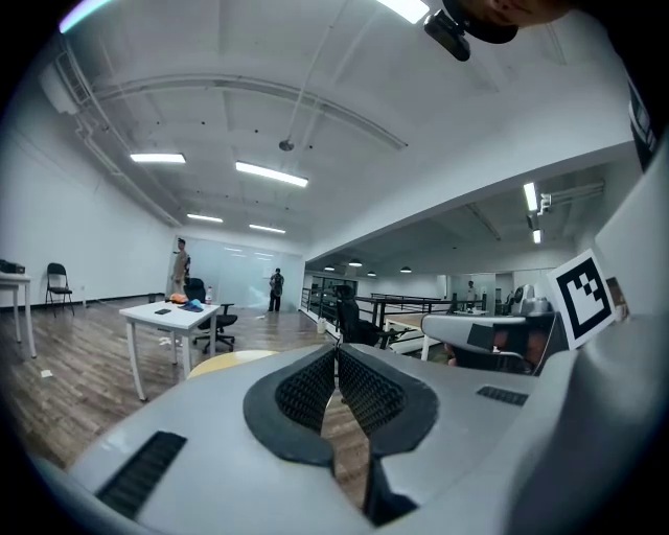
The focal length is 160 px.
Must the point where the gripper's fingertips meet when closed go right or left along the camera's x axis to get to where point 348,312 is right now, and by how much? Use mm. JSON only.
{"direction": "right", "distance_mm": 113}

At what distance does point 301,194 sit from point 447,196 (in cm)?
389.4

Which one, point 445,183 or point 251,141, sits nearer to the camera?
point 445,183

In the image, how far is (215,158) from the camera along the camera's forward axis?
8.821ft

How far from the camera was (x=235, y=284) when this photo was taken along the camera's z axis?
530.1 cm

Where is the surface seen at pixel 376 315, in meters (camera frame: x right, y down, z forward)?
(0.646, 0.762, 2.449)

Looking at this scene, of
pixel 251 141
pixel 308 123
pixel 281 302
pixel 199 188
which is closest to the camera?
pixel 308 123

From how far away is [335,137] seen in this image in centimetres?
236.3

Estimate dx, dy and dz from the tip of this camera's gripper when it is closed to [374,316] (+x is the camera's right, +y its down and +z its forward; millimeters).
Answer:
(604, 724, 2337)

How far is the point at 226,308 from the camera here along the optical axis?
236.5 centimetres

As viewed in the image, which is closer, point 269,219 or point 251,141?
point 251,141

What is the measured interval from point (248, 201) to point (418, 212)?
207.30 inches

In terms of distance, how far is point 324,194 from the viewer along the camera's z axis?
13.992ft

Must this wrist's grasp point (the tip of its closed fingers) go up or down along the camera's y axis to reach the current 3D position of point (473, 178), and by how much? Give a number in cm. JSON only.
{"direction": "up", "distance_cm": 99.4}

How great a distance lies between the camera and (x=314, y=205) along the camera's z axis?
4.89 meters

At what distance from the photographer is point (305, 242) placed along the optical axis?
6763mm

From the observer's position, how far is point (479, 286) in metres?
5.33

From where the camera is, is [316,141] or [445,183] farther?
[316,141]

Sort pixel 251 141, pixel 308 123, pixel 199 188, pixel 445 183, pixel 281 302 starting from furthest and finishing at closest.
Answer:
pixel 281 302
pixel 199 188
pixel 251 141
pixel 308 123
pixel 445 183

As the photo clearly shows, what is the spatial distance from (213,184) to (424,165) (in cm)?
531.9

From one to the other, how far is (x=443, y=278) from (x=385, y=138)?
6.87 metres

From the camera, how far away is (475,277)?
5548 mm

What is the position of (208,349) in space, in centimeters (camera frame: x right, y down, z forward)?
(-188.6, 120.6, 180.1)

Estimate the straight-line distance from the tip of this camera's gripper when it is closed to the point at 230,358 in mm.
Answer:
892

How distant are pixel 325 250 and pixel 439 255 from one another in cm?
481.7

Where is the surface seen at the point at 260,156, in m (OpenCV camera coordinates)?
(-1.636, -2.416, 2.809)

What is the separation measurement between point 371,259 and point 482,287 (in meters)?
5.01
